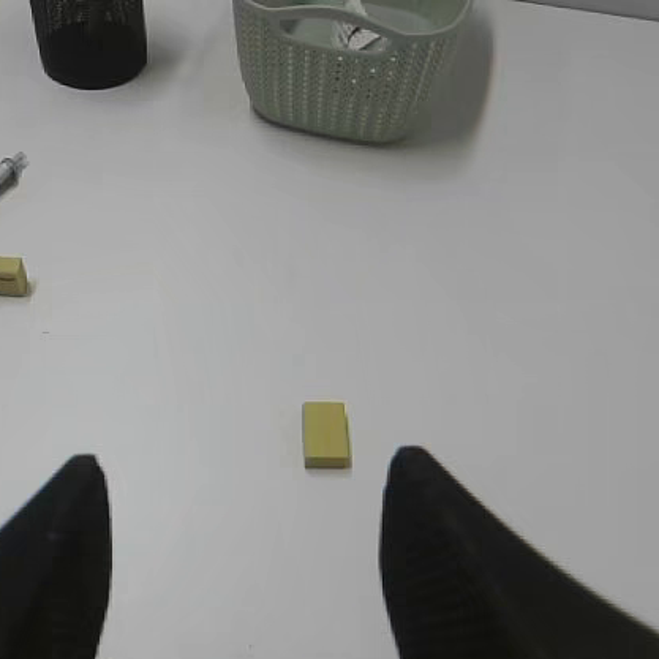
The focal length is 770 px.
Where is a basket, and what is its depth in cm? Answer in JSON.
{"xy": [312, 86], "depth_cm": 49.5}
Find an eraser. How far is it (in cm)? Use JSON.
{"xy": [326, 425], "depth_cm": 38.0}
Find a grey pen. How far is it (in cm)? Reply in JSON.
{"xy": [7, 173], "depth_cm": 49.0}
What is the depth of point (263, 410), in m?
0.397
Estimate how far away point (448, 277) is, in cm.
45.7
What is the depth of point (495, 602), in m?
0.078
